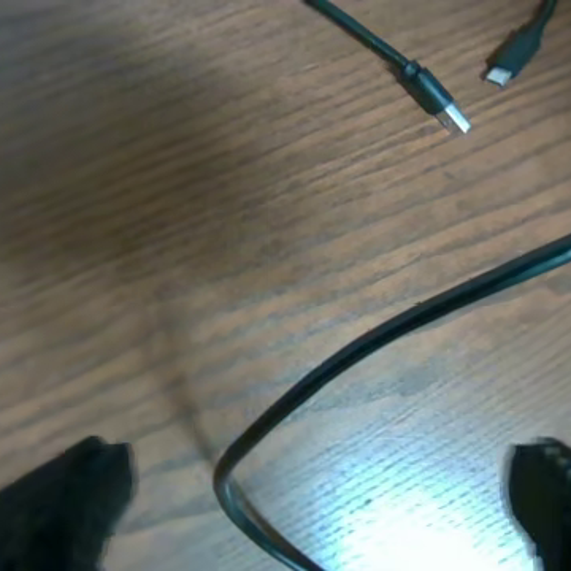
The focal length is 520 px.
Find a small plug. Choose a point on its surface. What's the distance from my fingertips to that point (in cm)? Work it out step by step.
Where the fingertips would meet: pixel (317, 468), depth: about 9.5 cm
Small plug: pixel (425, 89), depth: about 21.0 cm
Ahead = object depth - fingertip depth = 21.0 - 9.5 = 11.5 cm
Right of the fingertips: about 4.3 cm
Down from the fingertips: about -11.4 cm
Straight-line distance = sqrt(ahead^2 + right^2 + down^2) = sqrt(11.5^2 + 4.3^2 + (-11.4)^2) = 16.8 cm
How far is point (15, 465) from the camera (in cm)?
18.3
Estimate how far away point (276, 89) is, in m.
0.206
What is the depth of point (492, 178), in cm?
21.9
